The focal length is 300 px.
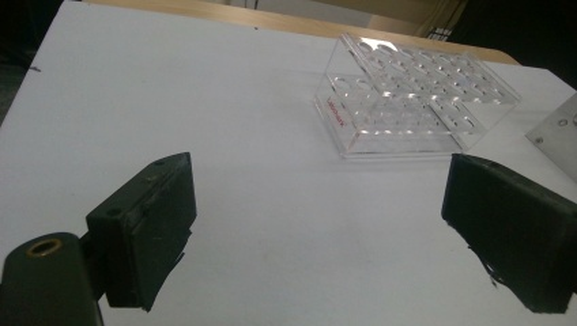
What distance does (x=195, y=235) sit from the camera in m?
0.176

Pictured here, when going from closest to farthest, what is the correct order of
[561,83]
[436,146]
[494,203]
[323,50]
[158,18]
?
[494,203], [436,146], [158,18], [323,50], [561,83]

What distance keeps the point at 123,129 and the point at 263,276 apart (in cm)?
14.5

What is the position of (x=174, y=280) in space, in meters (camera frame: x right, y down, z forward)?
(-0.060, 0.063, 0.157)

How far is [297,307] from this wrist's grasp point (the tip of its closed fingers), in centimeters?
9.5

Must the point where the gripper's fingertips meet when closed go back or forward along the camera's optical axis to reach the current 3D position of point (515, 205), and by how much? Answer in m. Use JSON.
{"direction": "back", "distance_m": 0.037}

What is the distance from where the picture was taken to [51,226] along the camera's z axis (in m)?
0.158

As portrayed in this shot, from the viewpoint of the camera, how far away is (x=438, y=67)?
266 mm

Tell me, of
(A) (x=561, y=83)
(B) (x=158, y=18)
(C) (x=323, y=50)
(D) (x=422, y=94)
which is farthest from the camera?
(A) (x=561, y=83)

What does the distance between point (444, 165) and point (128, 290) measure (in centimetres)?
29.6

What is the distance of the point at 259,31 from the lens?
14.54 inches

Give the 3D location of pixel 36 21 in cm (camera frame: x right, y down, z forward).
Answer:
(-88.6, -50.0, 103.1)

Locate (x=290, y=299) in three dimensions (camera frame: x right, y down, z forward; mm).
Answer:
(1, 77, 167)

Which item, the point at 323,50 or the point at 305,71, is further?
the point at 323,50

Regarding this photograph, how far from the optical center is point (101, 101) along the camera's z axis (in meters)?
0.226

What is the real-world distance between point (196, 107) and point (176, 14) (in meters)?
0.205

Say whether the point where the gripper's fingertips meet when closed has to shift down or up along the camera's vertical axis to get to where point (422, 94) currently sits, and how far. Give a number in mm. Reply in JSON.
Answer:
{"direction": "up", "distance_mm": 55}

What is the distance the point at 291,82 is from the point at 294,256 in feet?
0.638

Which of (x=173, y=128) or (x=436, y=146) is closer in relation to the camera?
(x=173, y=128)

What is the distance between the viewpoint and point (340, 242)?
0.658 feet

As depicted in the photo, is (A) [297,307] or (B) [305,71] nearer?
(A) [297,307]

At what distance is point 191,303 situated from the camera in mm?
152

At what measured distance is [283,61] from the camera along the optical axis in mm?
338

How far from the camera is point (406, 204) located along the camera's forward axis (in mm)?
241

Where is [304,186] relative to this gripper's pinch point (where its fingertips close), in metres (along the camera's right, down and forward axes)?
(0.002, 0.016, 0.113)

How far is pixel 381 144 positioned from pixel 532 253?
0.211 m

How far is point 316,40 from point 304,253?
0.307 meters
